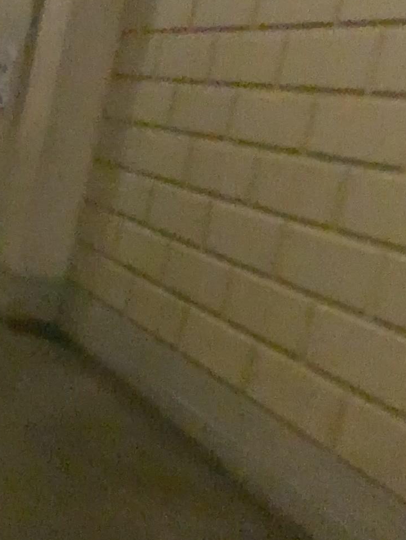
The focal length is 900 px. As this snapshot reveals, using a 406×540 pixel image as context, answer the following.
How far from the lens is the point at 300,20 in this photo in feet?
13.2

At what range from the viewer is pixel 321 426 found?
357 centimetres

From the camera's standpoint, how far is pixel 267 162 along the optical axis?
4112 mm

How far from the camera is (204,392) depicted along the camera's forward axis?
170 inches

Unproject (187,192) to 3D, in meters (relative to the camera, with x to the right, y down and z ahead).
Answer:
(-0.08, -0.41, 4.71)

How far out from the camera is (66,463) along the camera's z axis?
12.3ft

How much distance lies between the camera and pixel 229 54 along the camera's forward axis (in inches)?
178

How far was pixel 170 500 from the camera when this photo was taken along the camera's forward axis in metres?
3.62

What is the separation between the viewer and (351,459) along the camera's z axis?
3408mm

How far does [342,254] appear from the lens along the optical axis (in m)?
3.59
